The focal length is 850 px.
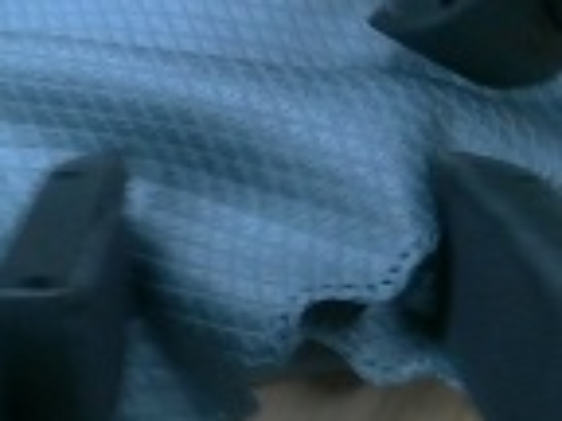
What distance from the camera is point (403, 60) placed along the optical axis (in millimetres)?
111

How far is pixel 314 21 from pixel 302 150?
0.029 m

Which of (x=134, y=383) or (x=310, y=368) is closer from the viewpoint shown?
(x=134, y=383)

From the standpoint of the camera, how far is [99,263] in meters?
0.074

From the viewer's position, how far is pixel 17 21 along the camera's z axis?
0.391ft

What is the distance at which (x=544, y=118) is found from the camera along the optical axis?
0.107 metres

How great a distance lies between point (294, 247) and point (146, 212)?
0.017 meters

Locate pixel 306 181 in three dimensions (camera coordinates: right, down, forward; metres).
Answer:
(0.003, -0.003, 0.095)

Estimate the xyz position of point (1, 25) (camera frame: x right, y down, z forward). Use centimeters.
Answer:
(-4.1, -2.7, 11.9)

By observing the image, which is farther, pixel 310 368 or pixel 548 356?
pixel 310 368

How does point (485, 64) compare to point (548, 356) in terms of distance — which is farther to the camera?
point (485, 64)

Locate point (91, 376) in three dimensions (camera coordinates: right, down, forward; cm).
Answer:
(-1.6, 1.4, 7.2)

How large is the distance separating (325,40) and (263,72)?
0.050 ft

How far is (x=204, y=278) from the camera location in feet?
0.291

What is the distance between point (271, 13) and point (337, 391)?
0.170ft

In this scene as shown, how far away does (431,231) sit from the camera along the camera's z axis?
9.3 centimetres

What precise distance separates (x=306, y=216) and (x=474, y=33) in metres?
0.029

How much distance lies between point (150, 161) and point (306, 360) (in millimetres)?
37

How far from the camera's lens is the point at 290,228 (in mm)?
93

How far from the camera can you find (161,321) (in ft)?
0.298

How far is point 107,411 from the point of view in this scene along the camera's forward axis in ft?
0.255
